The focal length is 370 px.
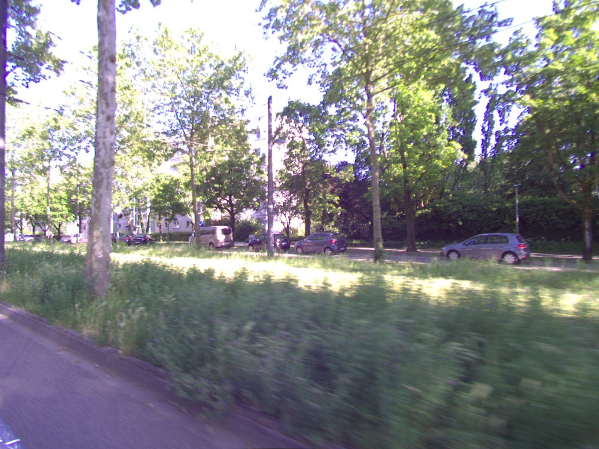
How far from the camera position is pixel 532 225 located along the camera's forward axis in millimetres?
27671

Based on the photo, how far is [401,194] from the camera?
25.0 meters

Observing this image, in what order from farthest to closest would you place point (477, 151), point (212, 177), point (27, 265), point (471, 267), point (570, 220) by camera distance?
point (212, 177), point (477, 151), point (570, 220), point (471, 267), point (27, 265)

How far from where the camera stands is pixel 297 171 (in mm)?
31585

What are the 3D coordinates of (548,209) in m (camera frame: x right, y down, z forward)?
(16.89, -1.01, 26.43)

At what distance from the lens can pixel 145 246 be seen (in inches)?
1685

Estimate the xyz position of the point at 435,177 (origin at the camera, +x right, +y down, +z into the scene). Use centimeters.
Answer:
(961, -327, 2705)

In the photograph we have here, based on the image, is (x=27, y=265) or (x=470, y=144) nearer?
(x=27, y=265)

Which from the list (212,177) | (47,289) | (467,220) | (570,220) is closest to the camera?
(47,289)

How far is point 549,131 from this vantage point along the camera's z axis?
2045 centimetres

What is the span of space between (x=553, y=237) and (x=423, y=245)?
8.60 meters

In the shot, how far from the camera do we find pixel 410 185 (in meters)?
23.3

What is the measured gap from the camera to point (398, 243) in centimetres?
3211

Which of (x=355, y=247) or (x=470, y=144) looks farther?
(x=355, y=247)

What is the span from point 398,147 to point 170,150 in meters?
15.4

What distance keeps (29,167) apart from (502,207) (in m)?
50.7

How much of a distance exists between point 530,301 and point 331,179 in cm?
3061

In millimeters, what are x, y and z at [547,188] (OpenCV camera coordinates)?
(21006, -2993, 32959)

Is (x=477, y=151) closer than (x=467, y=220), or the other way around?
(x=467, y=220)

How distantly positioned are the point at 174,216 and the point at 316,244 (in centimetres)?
2326

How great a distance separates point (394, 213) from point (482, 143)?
11118 millimetres

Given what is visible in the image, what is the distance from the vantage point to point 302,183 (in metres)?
30.8

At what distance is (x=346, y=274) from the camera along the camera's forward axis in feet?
39.2
